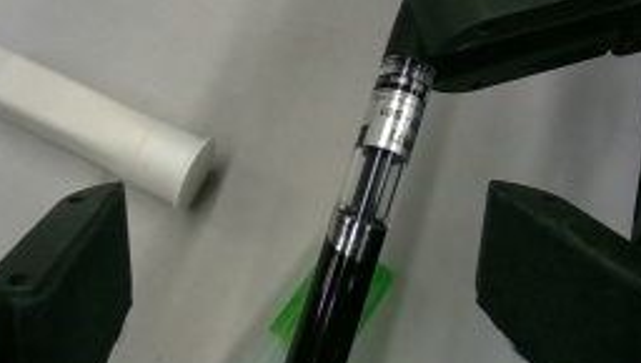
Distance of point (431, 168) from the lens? 21.2 cm
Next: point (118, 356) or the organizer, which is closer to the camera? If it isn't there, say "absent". absent
